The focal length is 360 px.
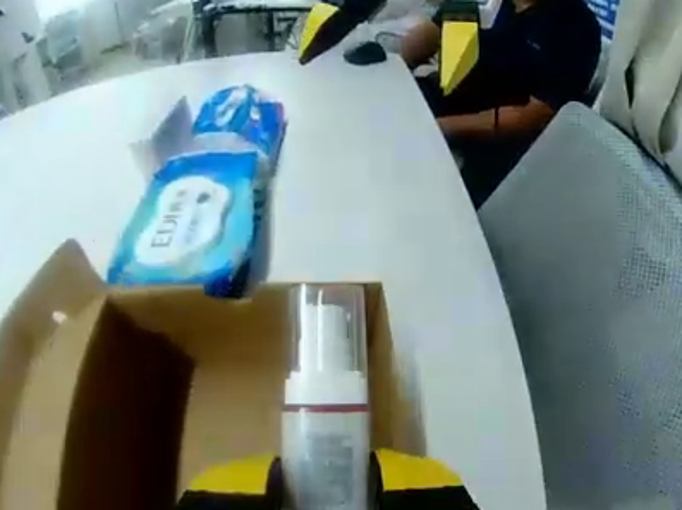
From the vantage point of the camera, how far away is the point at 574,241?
0.871 feet

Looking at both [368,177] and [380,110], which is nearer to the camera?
[368,177]

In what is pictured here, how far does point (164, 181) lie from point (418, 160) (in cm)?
28.1

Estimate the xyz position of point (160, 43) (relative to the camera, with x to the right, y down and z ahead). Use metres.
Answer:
(-1.187, -1.477, 1.943)

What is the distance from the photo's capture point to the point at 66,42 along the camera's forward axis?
2.83 m

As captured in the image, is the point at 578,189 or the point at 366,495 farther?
the point at 578,189

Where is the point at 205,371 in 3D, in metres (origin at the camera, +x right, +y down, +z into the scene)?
(-0.095, 0.081, 0.233)

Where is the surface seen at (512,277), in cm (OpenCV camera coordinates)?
(16.7, 1.8, 32.6)

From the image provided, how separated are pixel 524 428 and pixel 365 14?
0.32 m

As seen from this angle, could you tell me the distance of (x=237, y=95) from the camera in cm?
39.5

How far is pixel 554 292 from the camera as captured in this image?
0.28 m

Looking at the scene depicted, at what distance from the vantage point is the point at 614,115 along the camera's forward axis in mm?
229

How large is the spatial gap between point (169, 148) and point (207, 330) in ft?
0.85

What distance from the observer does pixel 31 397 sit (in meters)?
0.18

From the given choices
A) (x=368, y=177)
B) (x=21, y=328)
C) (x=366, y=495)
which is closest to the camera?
(x=366, y=495)

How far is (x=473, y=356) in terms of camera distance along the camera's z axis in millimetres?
252

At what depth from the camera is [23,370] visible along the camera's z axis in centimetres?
20.4

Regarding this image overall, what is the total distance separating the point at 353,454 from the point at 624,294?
246mm

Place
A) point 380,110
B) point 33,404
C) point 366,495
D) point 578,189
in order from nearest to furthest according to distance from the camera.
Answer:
1. point 366,495
2. point 33,404
3. point 578,189
4. point 380,110

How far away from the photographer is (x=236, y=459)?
0.638 feet

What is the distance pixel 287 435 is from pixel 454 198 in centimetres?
32.3

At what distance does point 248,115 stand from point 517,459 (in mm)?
411

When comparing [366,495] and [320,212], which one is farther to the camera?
[320,212]
